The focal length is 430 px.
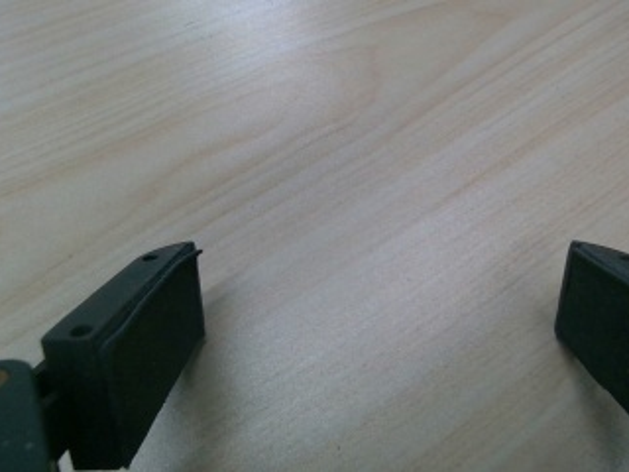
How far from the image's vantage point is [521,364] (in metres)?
0.095

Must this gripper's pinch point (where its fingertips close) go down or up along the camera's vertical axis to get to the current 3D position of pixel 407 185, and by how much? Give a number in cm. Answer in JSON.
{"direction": "up", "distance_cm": 2.2}

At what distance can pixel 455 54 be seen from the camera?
14.4 cm

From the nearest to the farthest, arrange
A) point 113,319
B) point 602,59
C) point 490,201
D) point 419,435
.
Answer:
point 113,319, point 419,435, point 490,201, point 602,59

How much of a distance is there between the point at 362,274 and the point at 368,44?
8.7 centimetres

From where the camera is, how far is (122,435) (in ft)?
0.208

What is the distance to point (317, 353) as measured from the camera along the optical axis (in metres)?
0.099

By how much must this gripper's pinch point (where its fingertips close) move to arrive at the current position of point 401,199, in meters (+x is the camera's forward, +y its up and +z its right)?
(0.004, 0.018, 0.009)

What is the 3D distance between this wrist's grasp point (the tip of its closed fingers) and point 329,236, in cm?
1.4

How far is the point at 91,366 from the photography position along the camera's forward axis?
0.195 feet

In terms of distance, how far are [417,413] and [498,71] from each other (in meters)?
0.112

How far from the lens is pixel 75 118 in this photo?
0.450 ft

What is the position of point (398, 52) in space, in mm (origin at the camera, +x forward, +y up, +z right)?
(146, 64, 29)

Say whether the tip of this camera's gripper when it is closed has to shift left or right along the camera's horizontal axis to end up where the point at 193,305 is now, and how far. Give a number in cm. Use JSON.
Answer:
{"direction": "left", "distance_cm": 3.9}

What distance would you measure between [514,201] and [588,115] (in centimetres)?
4.4

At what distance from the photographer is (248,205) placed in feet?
0.390

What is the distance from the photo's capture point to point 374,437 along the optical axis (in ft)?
0.294

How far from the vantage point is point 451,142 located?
12.6cm

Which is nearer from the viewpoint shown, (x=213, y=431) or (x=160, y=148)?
(x=213, y=431)

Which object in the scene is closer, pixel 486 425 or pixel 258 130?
pixel 486 425

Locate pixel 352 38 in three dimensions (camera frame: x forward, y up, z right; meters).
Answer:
(0.150, 0.070, 0.014)

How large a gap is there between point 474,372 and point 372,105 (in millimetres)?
85

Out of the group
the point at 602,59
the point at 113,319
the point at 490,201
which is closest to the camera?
the point at 113,319

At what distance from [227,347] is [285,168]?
53 mm

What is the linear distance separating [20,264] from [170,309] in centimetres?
6.2

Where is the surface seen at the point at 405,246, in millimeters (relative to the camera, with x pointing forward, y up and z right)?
(111, -3, 24)
